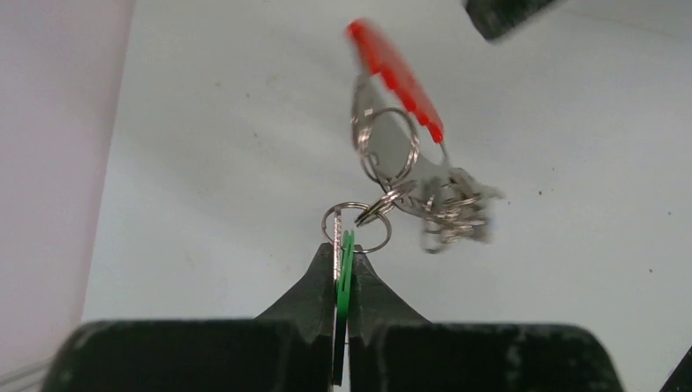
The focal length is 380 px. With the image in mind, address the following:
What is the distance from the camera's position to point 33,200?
1.750 ft

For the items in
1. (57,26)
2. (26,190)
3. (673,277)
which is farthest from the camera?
(26,190)

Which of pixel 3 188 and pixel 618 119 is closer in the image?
pixel 618 119

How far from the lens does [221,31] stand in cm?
45.4

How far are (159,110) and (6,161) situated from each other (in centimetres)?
19.9

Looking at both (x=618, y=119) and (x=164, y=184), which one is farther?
(x=164, y=184)

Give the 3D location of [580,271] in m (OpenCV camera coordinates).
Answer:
(0.181, 0.058, 0.290)

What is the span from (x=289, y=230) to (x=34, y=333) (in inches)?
20.42

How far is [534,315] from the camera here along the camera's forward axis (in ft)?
1.010

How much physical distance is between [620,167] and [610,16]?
10.9 centimetres

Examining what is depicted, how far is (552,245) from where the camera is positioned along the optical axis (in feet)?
0.979

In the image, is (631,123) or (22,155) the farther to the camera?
(22,155)

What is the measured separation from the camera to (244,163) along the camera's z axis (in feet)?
1.480

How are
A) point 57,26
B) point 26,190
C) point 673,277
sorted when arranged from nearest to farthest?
point 673,277 → point 57,26 → point 26,190

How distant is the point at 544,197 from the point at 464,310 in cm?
11.9

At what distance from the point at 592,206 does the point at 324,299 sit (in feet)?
0.900

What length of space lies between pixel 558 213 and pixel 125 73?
1.906ft

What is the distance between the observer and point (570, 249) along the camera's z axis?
29.2 cm

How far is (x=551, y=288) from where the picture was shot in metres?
0.301

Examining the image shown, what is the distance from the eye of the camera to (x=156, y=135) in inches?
20.72

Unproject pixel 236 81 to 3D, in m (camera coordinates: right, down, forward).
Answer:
(-0.129, -0.134, 0.448)

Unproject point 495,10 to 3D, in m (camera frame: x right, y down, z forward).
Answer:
(0.027, -0.033, 0.068)

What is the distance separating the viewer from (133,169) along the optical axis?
0.557 meters
